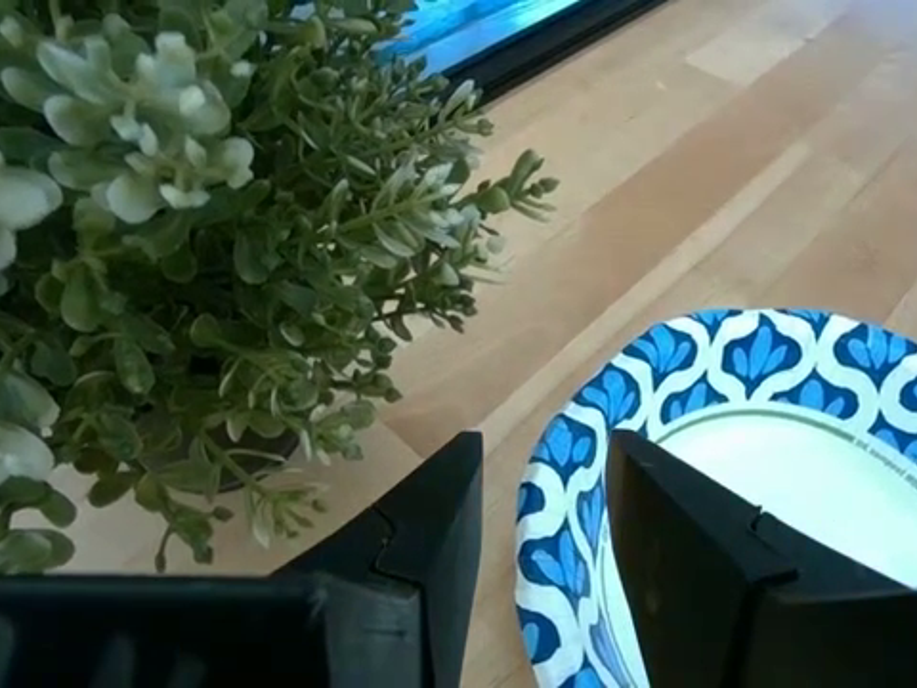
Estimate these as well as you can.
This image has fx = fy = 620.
estimated depth of the plant (millimeters): 106
the plant sideways correction (millimeters; use signs: + is right): -53
up-down alignment to the plant, tool frame (millimeters; use signs: + is down): -38
